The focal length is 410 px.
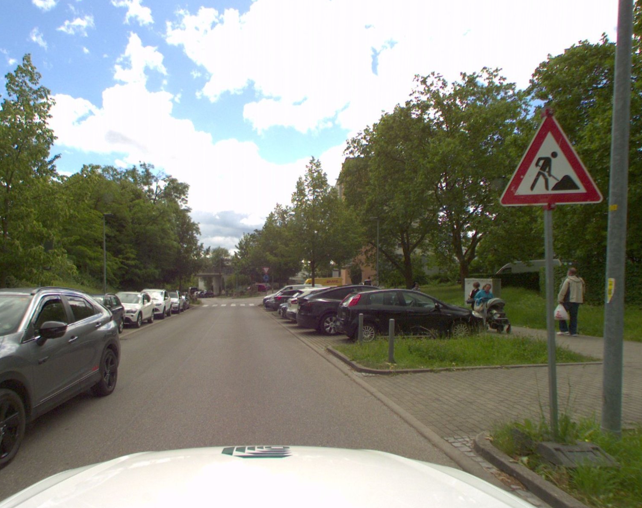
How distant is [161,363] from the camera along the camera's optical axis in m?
8.45

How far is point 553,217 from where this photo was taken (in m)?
19.1

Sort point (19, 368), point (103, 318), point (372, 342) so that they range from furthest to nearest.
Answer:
point (372, 342)
point (103, 318)
point (19, 368)

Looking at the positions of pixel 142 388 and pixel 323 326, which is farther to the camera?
pixel 323 326

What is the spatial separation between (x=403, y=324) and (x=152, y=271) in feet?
89.3

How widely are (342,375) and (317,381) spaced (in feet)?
2.27

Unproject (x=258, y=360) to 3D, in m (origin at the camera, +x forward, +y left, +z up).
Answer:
(8.88, 1.43, -2.30)

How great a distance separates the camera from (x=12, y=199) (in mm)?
7821

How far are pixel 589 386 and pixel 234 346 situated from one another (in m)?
7.84

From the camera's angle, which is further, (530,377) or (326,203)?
(326,203)

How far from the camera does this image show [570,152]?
400cm

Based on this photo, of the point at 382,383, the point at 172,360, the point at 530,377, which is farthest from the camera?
the point at 172,360

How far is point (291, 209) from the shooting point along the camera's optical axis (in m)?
25.4

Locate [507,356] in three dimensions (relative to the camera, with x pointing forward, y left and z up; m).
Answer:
(8.32, -3.38, -1.91)

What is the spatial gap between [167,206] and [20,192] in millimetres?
27718

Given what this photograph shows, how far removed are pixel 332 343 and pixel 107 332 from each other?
6.81 m

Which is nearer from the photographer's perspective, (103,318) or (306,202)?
(103,318)

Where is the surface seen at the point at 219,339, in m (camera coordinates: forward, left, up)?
(12.94, 3.35, -2.73)

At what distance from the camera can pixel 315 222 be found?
77.3ft

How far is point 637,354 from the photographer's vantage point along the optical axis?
901cm

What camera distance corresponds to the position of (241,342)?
40.6 feet

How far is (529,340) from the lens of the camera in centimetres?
915

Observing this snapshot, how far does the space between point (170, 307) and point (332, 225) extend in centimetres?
1110
